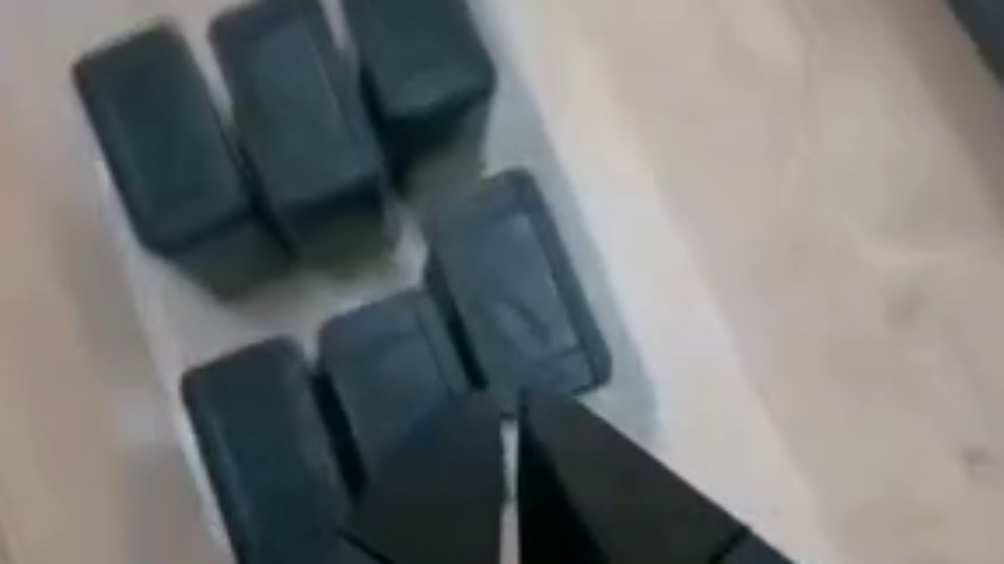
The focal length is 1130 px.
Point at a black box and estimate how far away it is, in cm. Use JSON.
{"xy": [159, 127], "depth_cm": 28.6}
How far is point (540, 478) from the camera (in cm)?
8.5
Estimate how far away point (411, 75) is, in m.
0.285
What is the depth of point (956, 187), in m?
0.358
